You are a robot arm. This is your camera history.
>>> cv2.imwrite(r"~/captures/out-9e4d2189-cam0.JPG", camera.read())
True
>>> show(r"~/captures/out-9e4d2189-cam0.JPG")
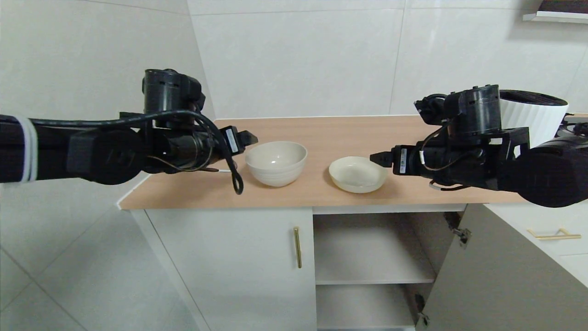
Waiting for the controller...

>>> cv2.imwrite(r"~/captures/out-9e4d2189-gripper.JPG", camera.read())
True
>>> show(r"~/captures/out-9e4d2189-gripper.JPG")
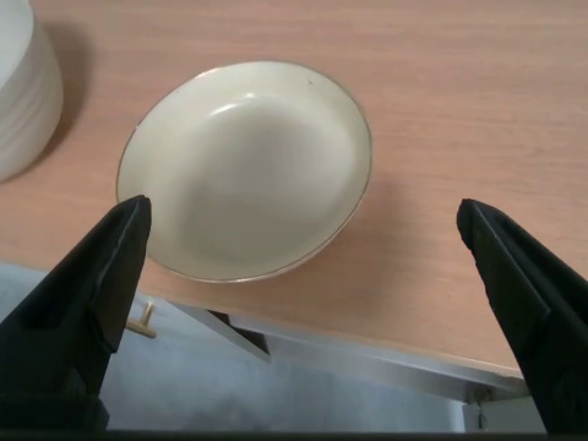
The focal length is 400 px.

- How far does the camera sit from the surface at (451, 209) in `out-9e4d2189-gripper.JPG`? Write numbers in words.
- Twenty-two centimetres
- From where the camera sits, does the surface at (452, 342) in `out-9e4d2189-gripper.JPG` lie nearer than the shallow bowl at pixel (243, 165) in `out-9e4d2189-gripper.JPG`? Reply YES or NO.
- YES
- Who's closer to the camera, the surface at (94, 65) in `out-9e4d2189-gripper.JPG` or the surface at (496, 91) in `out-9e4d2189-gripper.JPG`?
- The surface at (496, 91) in `out-9e4d2189-gripper.JPG`
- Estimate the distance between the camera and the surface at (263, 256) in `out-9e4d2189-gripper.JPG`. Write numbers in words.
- Twenty-two centimetres
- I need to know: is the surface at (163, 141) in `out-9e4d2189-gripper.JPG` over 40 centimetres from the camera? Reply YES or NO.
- NO
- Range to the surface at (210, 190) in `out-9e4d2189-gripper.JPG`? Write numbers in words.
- Twenty-five centimetres
